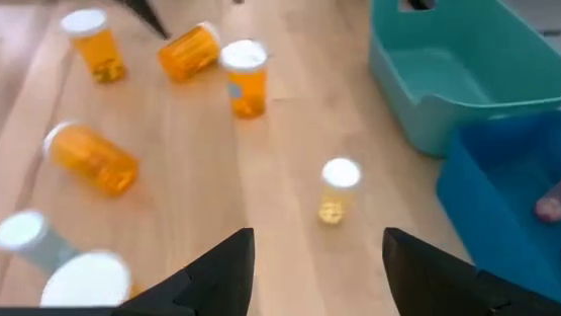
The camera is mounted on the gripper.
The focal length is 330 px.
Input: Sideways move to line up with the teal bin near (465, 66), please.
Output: 8.3 in to the right
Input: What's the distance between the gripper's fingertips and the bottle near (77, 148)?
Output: 10.1 in
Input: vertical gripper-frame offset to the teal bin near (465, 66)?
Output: 2.0 in up
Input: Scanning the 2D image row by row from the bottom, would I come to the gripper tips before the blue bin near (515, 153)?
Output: yes
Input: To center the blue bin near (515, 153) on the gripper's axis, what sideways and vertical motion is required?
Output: 8.1 in to the right / 0.9 in down
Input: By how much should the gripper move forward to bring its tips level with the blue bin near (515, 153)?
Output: 7.9 in
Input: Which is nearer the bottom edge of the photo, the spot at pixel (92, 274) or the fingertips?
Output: the spot at pixel (92, 274)
